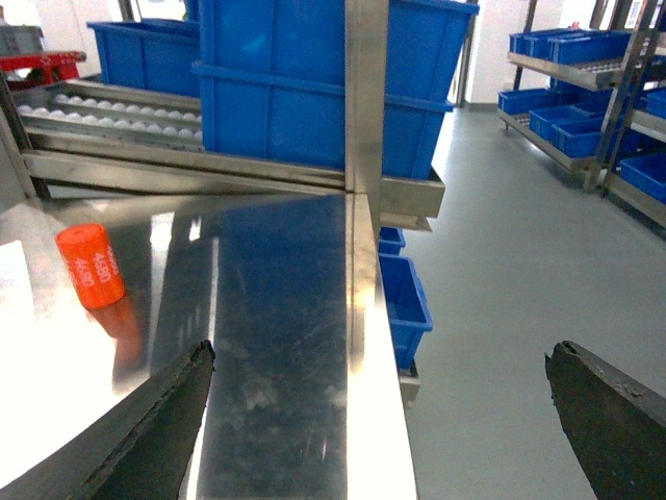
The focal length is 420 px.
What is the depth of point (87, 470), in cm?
6.4
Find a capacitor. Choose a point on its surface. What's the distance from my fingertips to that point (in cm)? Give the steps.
Where the fingertips would meet: at (377, 354), depth: about 10.1 cm
Capacitor: at (90, 266), depth: about 43.5 cm
Ahead = object depth - fingertip depth = 43.5 - 10.1 = 33.4 cm
Right of the fingertips: about -27.1 cm
Down from the fingertips: about -1.6 cm
Total distance = sqrt(ahead^2 + right^2 + down^2) = sqrt(33.4^2 + (-27.1)^2 + (-1.6)^2) = 43.0 cm
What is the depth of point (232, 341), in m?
0.414
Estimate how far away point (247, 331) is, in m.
0.427
